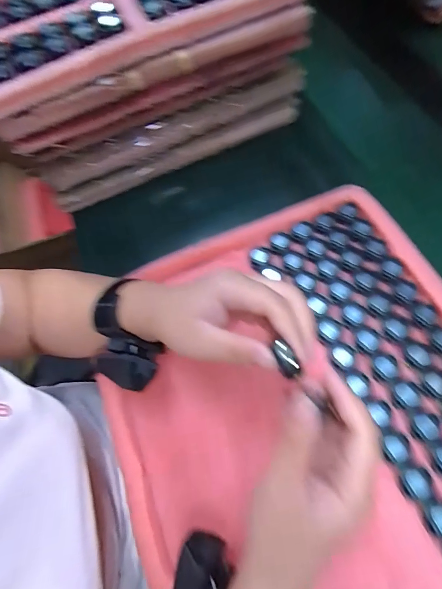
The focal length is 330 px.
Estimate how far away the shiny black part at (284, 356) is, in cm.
21.6
